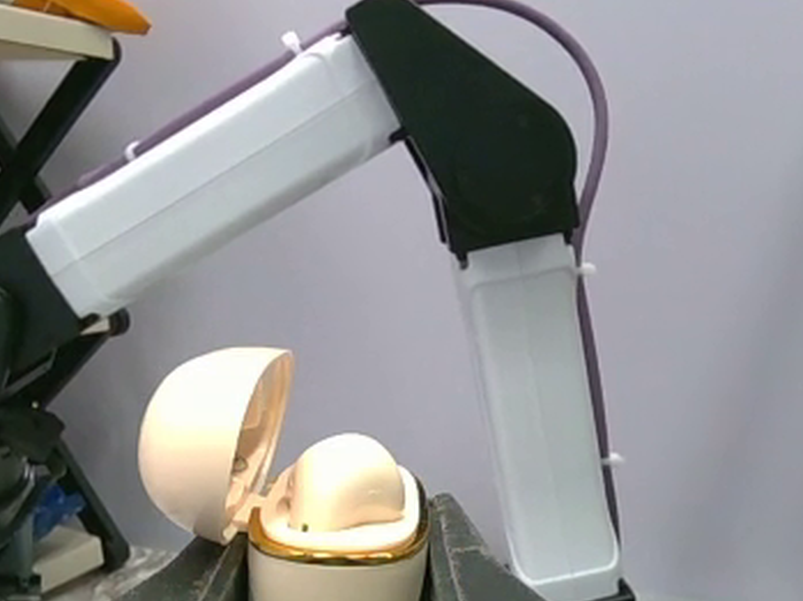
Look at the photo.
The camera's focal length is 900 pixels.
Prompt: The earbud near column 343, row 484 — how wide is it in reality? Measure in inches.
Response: approx. 0.6 in

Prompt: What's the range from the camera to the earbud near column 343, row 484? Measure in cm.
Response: approx. 11.6 cm

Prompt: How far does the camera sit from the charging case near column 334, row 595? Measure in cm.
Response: approx. 10.1 cm

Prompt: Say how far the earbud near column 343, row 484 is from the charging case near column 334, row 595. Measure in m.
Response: approx. 0.018 m

